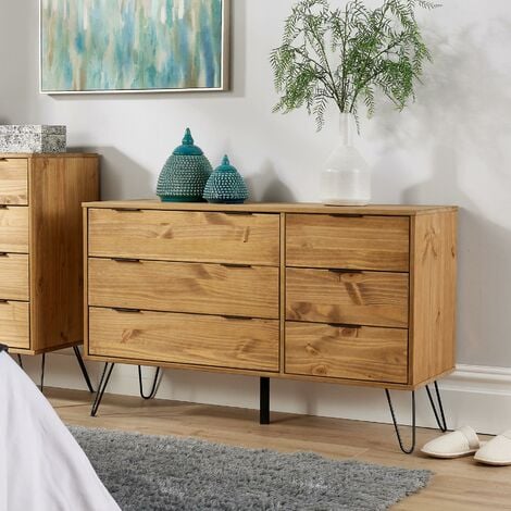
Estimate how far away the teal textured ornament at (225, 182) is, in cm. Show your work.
Edges: (225, 154), (225, 203)
True size parallel to the image plane ≈ 16.2 cm
Size in pixels = 203 − 154 = 49 px
Focal length ≈ 1530 px
Depth = focal length × true size ÷ size in pixels = 1530 × 16.2 ÷ 49 = 505.8 cm
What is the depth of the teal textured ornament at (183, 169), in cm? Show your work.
Edges: (189, 128), (168, 202)
True size parallel to the image plane ≈ 25.9 cm
Size in pixels = √((189 − 168)² + (202 − 128)²) = 77 px
Depth = focal length × true size ÷ size in pixels = 1530 × 25.9 ÷ 77 = 514.6 cm
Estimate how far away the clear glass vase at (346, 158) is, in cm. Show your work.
Edges: (346, 113), (346, 205)
True size parallel to the image plane ≈ 28.9 cm
Size in pixels = 205 − 113 = 92 px
Depth = focal length × true size ÷ size in pixels = 1530 × 28.9 ÷ 92 = 480.6 cm
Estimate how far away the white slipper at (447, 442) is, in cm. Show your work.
Edges: (423, 454), (478, 436)
True size parallel to the image plane ≈ 17.3 cm
Size in pixels = √((478 − 423)² + (454 − 436)²) = 58 px
Depth = focal length × true size ÷ size in pixels = 1530 × 17.3 ÷ 58 = 456.4 cm
